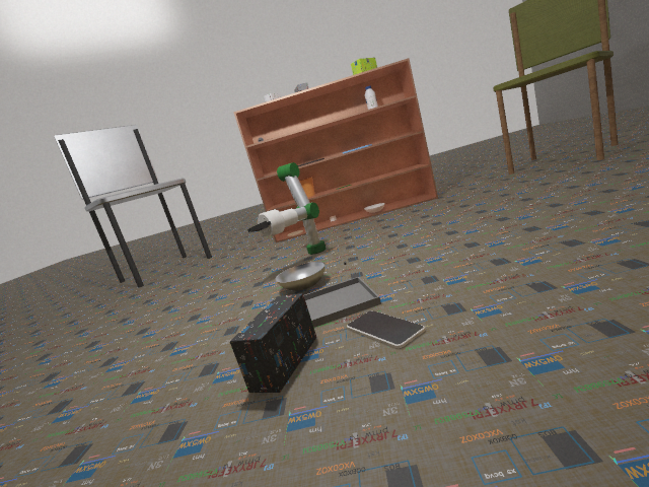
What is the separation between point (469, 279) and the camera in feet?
2.56

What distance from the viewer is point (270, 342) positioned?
0.57 meters

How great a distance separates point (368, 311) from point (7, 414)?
32.71 inches

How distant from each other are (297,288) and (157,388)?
423mm

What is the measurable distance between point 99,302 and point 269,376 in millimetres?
1450

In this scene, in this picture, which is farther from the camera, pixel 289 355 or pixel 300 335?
pixel 300 335

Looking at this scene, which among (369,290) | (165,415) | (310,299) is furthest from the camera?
(310,299)

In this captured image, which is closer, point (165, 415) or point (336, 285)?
point (165, 415)

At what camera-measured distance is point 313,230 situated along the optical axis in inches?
54.55

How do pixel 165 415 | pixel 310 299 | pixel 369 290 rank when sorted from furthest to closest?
pixel 310 299 → pixel 369 290 → pixel 165 415

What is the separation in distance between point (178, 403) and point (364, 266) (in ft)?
2.06

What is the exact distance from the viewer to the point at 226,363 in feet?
2.36

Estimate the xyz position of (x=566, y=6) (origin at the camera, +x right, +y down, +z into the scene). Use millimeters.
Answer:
(1227, -1201, 1777)

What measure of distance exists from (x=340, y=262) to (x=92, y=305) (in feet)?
4.04

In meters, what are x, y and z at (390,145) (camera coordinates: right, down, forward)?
(0.368, -0.542, 1.940)

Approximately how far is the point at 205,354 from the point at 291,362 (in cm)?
27.5

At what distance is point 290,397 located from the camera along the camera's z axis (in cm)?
55.3

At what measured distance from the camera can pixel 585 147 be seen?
202.0cm

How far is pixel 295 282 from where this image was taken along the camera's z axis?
974mm

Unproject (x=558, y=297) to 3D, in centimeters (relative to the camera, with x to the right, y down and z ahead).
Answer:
(40.8, 9.5, 61.1)

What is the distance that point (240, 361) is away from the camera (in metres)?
0.58

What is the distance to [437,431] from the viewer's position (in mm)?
412

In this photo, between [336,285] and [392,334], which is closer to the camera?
[392,334]
